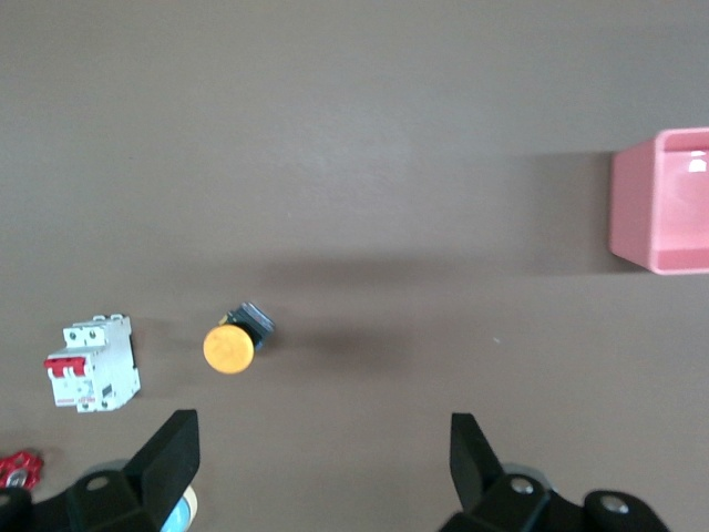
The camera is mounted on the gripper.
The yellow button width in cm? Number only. 3.9
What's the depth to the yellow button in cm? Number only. 33.3
